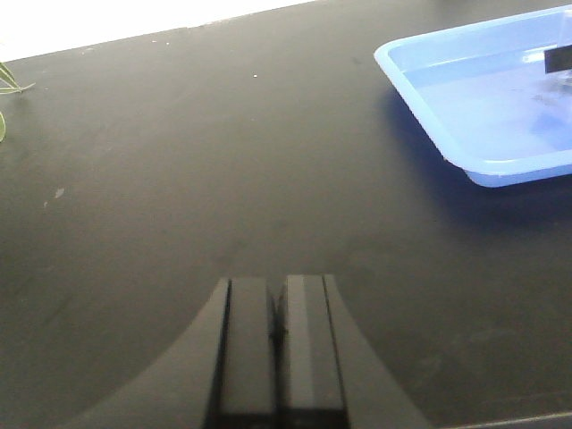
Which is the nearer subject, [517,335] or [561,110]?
[517,335]

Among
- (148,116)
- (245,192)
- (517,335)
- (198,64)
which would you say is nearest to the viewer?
(517,335)

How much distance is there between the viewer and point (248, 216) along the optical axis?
33.4cm

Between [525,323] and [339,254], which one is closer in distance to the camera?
[525,323]

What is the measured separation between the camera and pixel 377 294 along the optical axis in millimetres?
257

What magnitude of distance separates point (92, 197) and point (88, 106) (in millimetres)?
221

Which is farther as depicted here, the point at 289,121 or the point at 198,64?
the point at 198,64

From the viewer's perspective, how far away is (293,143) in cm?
40.5

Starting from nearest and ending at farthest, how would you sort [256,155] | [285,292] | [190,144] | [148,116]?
[285,292]
[256,155]
[190,144]
[148,116]

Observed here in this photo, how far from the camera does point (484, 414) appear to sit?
0.20m

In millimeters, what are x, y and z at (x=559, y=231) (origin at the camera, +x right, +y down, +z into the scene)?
(171, 22, 269)

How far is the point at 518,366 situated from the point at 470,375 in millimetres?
23

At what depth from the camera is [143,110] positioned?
52.8cm

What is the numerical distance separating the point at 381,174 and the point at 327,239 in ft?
0.26

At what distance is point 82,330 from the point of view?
0.905 feet

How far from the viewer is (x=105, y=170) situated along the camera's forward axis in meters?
0.43

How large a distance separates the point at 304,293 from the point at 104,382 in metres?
0.19

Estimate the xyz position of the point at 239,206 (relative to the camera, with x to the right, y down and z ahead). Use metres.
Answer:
(-0.030, 0.009, 0.346)

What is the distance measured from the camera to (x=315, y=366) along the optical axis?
0.08 m

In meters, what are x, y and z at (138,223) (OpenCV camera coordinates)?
(-0.111, 0.023, 0.352)

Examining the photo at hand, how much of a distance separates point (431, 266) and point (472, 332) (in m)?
0.05

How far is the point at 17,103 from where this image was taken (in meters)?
0.62

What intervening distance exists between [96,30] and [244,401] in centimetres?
86.0
